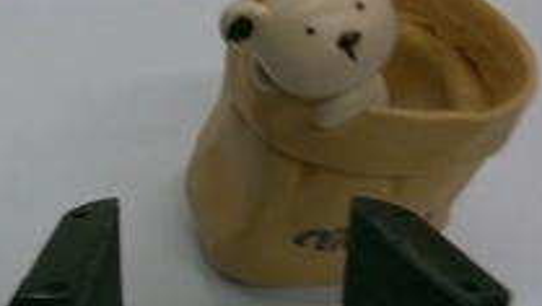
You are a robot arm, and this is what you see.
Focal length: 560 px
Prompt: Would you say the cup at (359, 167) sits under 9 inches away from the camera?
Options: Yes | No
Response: Yes

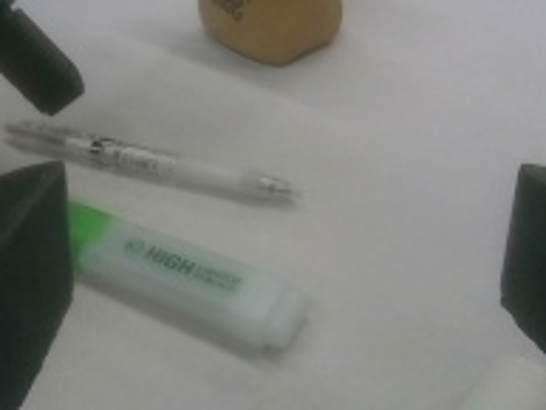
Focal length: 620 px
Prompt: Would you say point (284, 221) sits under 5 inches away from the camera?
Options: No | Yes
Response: No

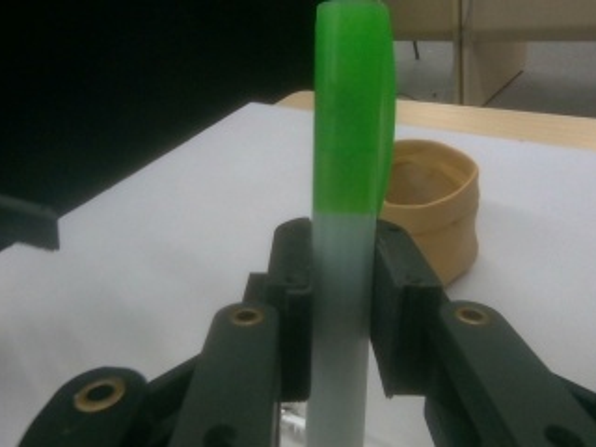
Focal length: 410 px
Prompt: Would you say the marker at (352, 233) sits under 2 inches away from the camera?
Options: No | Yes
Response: No

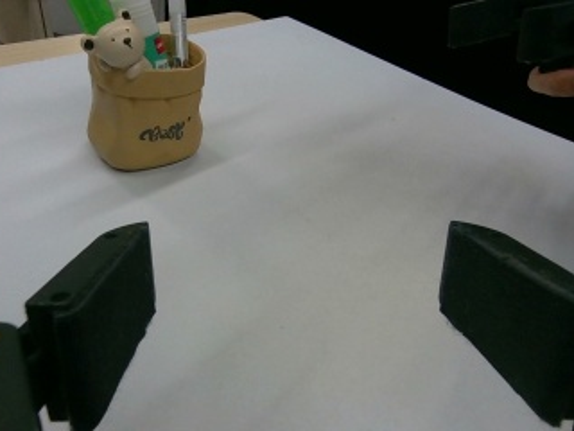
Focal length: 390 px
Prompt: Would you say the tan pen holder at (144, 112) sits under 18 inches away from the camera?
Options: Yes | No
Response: Yes

